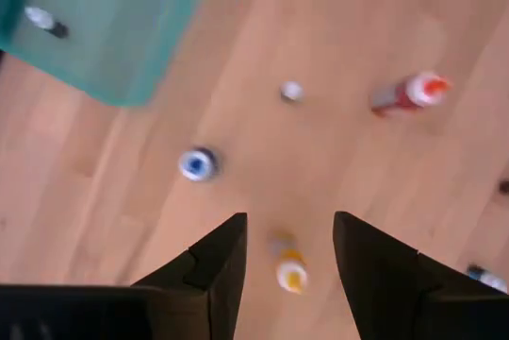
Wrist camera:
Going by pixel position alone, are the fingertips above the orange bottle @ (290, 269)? Yes.
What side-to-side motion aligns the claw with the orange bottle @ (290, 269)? Should be 2.6 cm right.
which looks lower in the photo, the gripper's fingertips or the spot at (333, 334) In the photo, the spot at (333, 334) appears lower than the gripper's fingertips.
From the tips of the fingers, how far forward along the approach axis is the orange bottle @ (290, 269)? It's 15.1 cm.
